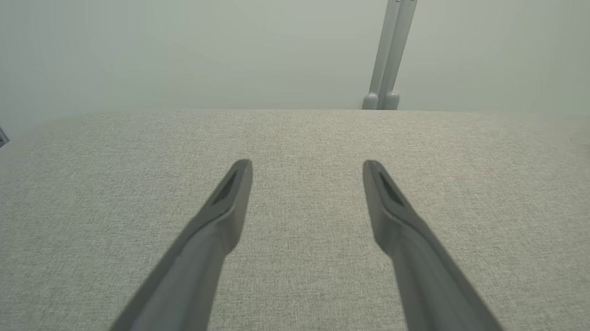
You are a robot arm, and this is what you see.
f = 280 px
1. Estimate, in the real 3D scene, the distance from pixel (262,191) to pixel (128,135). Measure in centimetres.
18.0 centimetres
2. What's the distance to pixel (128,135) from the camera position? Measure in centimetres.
31.6 centimetres
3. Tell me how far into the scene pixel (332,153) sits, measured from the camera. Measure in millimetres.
295 millimetres
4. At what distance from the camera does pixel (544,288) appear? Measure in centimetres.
19.6 centimetres
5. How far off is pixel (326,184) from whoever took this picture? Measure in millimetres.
262 millimetres
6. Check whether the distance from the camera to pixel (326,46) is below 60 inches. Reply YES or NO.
YES
